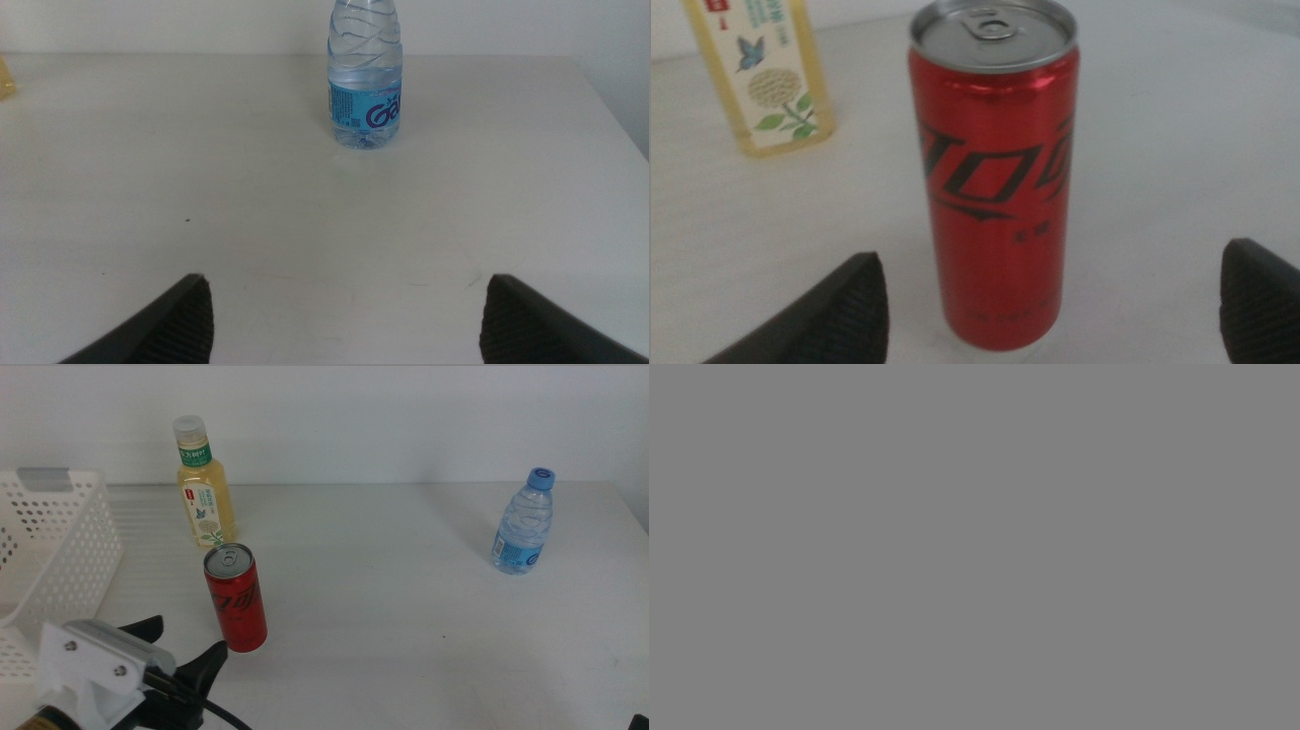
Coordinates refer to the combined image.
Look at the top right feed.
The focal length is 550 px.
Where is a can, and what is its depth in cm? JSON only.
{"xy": [993, 171], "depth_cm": 18.0}
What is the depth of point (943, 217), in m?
0.205
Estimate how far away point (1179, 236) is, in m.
0.308
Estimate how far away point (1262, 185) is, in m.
0.345
